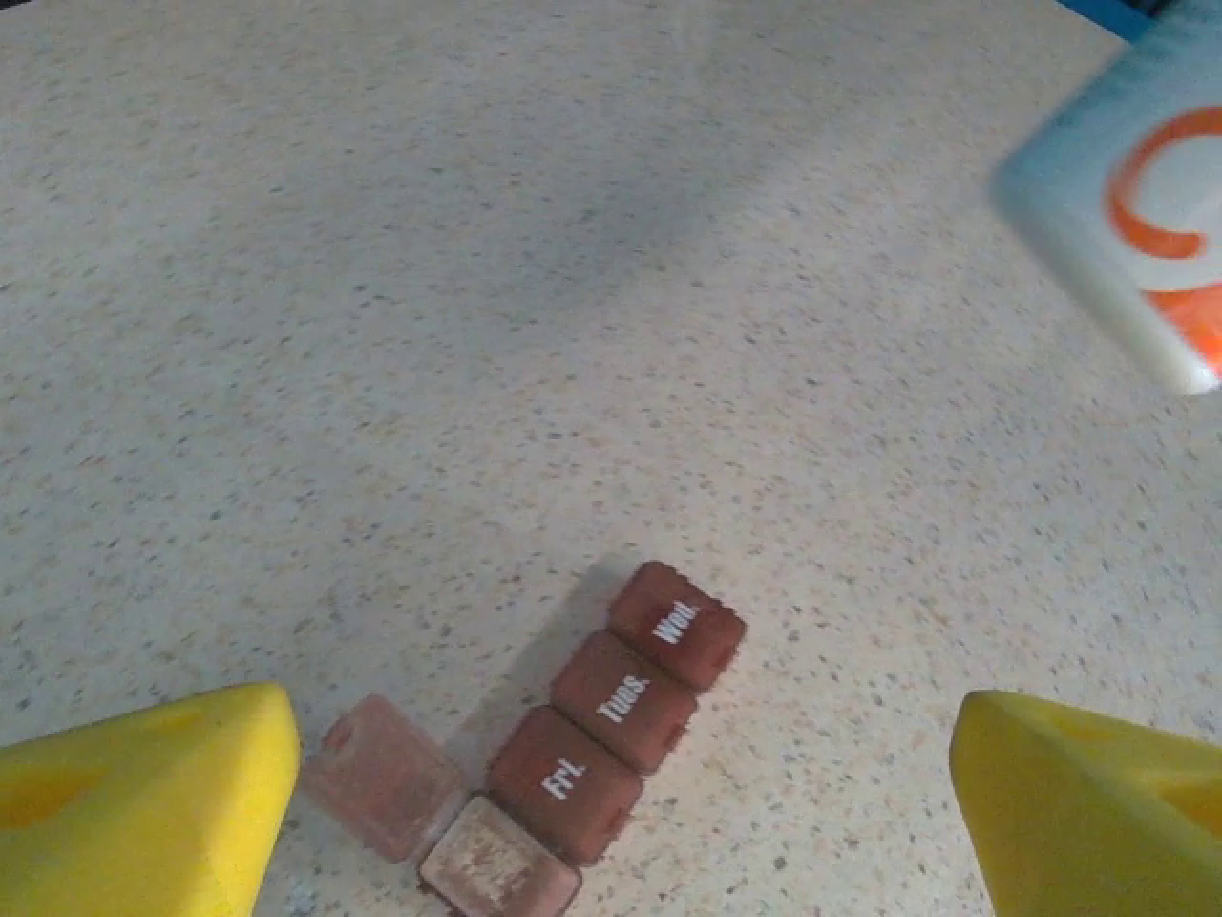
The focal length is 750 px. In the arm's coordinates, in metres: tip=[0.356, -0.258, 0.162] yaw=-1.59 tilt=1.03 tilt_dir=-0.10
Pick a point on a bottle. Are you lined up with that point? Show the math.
Bottle: pixel (1142, 211)
Going straight down, the gripper lands at: (561, 825)
Error right in the image: about 0.057 m
Error up in the image: about 0.053 m
Image right, in the arm's axes = (cos(yaw), sin(yaw)) = (cos(-1.59), sin(-1.59)) = (-0.019, -1.000)
Image up, in the arm's axes = (-sin(yaw), cos(yaw)) = (1.000, -0.019)
Move = error right * image right + error up * image up = 0.057 * (-0.019, -1.000) + 0.053 * (1.000, -0.019) = (0.052, -0.058) m
Target = tip + move = (0.356, -0.258) + (0.052, -0.058) = (0.408, -0.316) m
Distance to move = sqrt(0.052^2 + (-0.058)^2) = 0.078 m
Lined up (within 0.02 m)? 0.078 >= 0.02, so no
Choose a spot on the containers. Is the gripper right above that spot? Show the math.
Containers: pixel (615, 730)
Going straight down, the gripper lands at: (561, 825)
Error right in the image: about 0.015 m
Error up in the image: about 0.025 m
Image right, in the arm's axes = (cos(yaw), sin(yaw)) = (cos(-1.59), sin(-1.59)) = (-0.019, -1.000)
Image up, in the arm's axes = (-sin(yaw), cos(yaw)) = (1.000, -0.019)
Move = error right * image right + error up * image up = 0.015 * (-0.019, -1.000) + 0.025 * (1.000, -0.019) = (0.025, -0.015) m
Target = tip + move = (0.356, -0.258) + (0.025, -0.015) = (0.381, -0.273) m
Distance to move = sqrt(0.025^2 + (-0.015)^2) = 0.029 m
Lined up (within 0.02 m)? 0.029 >= 0.02, so no
